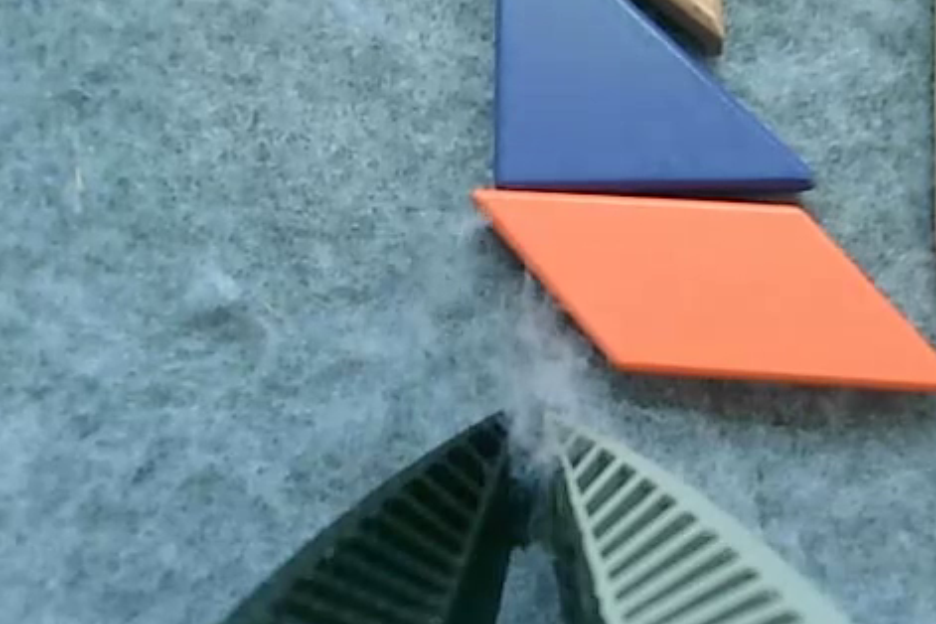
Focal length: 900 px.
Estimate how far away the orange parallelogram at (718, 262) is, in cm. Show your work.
True size ≈ 2.5 cm
Endpoints: (711, 376), (723, 201)
Size in pixels = √((723 - 711)² + (376 - 201)²) = 175 px
Depth = focal length · true size / size in pixels = 900 · 2.5 / 175 = 12.9 cm
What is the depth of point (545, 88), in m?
0.13
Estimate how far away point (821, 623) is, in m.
0.09
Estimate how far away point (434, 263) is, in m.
0.14
